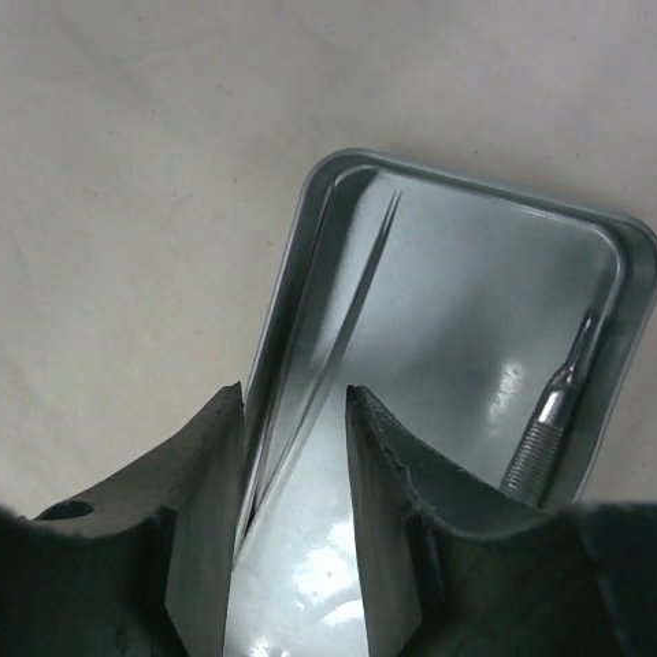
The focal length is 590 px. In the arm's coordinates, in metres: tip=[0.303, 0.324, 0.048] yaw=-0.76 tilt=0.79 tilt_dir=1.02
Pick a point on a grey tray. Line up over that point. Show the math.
Grey tray: at (501, 260)
Where the gripper would land: (317, 371)
Gap right in the image ≈ 0.053 m
Gap up in the image ≈ 0.034 m
Image right, in the arm's axes = (cos(yaw), sin(yaw)) = (cos(-0.76), sin(-0.76)) = (0.725, -0.689)
Image up, in the arm's axes = (-sin(yaw), cos(yaw)) = (0.689, 0.725)
Move = gap right × image right + gap up × image up = 0.053 × (0.725, -0.689) + 0.034 × (0.689, 0.725) = (0.062, -0.012) m
New position = tip + move = (0.303, 0.324) + (0.062, -0.012) = (0.365, 0.312) m
Length of the move = √(0.062² + (-0.012)²) = 0.063 m
Lined up before moving (within 0.02 m)? 0.063 ≥ 0.02, so no
